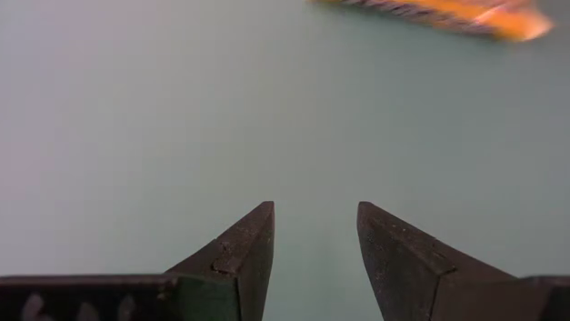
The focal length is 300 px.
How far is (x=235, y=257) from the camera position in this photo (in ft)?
0.214

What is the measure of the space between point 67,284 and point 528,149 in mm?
205

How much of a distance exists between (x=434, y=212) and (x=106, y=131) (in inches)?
7.32

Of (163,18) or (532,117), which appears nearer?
(532,117)

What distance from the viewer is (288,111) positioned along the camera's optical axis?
17.4cm

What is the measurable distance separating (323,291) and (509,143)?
0.132 m

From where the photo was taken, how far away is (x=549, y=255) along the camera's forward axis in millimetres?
137

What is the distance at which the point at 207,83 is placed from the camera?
0.606ft

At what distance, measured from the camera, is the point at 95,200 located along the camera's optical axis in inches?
6.14

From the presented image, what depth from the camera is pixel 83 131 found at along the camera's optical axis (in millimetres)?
173

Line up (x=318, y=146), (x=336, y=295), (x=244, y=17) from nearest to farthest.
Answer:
1. (x=336, y=295)
2. (x=318, y=146)
3. (x=244, y=17)

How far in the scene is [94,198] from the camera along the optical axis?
156mm

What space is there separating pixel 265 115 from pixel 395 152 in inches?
2.99

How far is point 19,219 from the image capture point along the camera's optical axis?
0.152 metres

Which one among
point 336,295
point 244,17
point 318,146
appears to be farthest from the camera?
point 244,17

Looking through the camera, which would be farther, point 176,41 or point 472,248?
point 176,41

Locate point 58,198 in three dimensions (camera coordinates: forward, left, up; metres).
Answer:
(0.156, 0.120, -0.020)

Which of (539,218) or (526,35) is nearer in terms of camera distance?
(539,218)

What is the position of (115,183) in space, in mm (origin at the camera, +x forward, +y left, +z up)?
(159, 91, -12)

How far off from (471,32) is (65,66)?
0.884ft

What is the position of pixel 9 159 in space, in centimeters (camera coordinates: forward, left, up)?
(16.6, 15.4, 0.0)

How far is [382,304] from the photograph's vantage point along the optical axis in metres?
0.084

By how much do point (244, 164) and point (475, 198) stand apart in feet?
0.401
